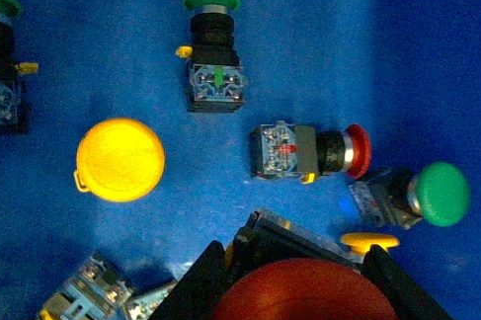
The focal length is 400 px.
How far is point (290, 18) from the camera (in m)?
0.302
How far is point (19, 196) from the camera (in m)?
0.218
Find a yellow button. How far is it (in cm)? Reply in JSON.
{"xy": [120, 159], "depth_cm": 17.1}
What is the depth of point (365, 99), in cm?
30.7
